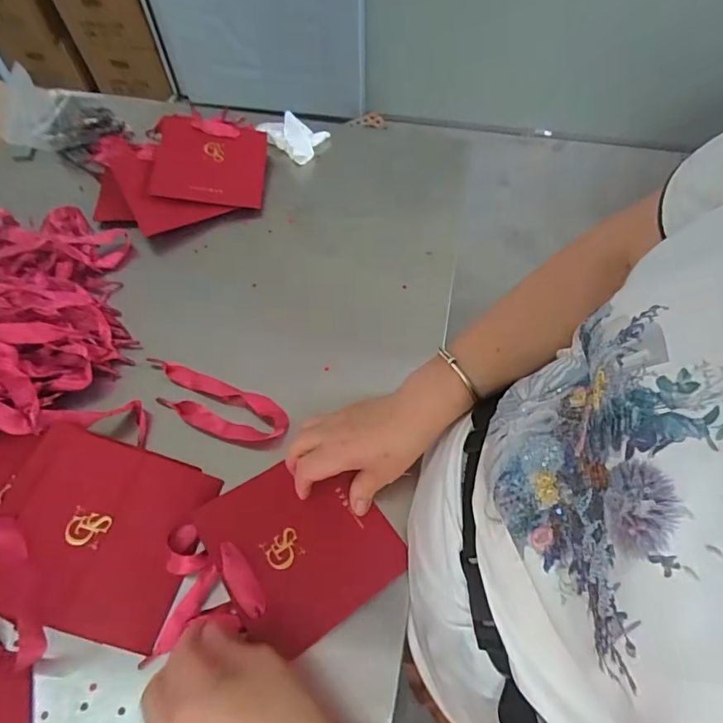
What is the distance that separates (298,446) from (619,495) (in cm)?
27.8

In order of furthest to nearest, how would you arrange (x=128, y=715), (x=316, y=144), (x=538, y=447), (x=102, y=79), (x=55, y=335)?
1. (x=102, y=79)
2. (x=316, y=144)
3. (x=55, y=335)
4. (x=128, y=715)
5. (x=538, y=447)

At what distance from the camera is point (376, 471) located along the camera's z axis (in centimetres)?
40.6

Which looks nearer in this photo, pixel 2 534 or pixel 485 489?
pixel 485 489

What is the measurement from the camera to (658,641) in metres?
0.17

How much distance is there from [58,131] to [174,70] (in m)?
1.70

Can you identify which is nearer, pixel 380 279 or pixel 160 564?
pixel 160 564

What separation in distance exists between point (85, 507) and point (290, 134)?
1.801 feet

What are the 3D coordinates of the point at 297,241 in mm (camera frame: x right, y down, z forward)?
(-85, -160, 612)

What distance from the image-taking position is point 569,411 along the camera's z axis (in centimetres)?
28.3

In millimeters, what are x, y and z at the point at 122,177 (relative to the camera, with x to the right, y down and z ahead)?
(-321, -249, 614)

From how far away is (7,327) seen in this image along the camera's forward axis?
442 millimetres

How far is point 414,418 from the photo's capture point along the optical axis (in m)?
0.39

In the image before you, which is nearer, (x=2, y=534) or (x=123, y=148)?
(x=2, y=534)

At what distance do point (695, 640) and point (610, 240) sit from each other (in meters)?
0.27

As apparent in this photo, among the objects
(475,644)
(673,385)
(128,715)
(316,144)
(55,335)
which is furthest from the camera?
(316,144)

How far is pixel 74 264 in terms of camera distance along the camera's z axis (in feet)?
1.80

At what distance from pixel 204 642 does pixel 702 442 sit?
1.006 ft

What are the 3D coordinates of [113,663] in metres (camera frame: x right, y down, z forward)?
(-0.194, 0.235, 0.381)

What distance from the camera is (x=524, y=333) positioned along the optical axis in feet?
1.21

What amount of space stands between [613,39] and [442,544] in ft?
1.61

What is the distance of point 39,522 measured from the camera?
1.287 ft

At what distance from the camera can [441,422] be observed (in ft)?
1.28
